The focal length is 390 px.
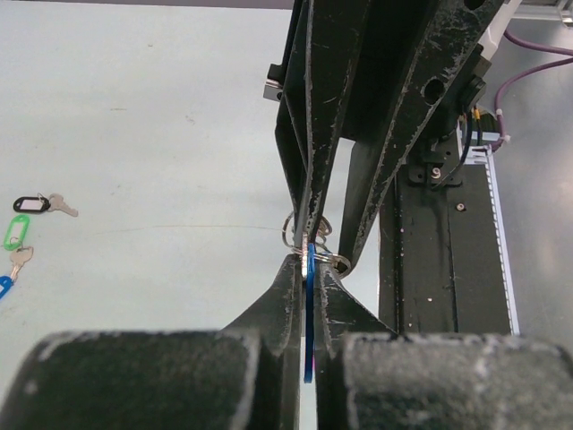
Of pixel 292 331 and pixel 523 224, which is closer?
pixel 292 331

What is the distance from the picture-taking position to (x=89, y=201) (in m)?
0.53

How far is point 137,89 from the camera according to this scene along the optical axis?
613mm

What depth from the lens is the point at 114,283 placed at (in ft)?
1.54

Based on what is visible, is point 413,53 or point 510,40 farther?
point 510,40

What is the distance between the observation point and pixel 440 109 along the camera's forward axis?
0.45 meters

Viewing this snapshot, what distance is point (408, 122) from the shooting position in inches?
5.64

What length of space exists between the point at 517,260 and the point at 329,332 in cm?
45.3

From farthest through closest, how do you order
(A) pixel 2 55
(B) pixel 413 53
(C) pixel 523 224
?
(A) pixel 2 55 > (C) pixel 523 224 > (B) pixel 413 53

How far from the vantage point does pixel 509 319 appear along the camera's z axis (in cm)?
40.8

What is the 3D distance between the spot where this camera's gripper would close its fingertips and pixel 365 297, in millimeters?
313

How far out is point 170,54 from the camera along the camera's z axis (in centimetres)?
64.4

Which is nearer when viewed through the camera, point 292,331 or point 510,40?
point 292,331

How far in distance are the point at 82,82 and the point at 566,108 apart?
74.1cm

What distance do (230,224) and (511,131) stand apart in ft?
1.36

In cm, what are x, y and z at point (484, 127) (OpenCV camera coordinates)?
(28.2, -12.4, 52.6)

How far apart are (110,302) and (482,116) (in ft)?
1.80

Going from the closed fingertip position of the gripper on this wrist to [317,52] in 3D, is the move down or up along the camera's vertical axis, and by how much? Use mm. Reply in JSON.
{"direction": "up", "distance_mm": 77}

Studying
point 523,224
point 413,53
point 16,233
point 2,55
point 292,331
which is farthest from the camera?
point 2,55

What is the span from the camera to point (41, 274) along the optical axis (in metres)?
0.48

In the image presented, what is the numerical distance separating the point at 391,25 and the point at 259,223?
370 mm

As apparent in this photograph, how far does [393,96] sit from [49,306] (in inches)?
18.61

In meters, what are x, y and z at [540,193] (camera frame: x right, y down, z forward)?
(0.331, -0.027, 0.476)

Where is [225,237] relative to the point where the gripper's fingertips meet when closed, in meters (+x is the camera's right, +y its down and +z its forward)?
(-0.084, 0.009, 0.337)

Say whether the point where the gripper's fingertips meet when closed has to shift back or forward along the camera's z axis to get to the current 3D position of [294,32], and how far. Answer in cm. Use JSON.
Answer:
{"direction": "forward", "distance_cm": 1.8}

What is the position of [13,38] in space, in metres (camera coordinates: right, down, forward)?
(-0.463, -0.301, 0.687)

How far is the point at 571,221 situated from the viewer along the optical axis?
17.95 inches
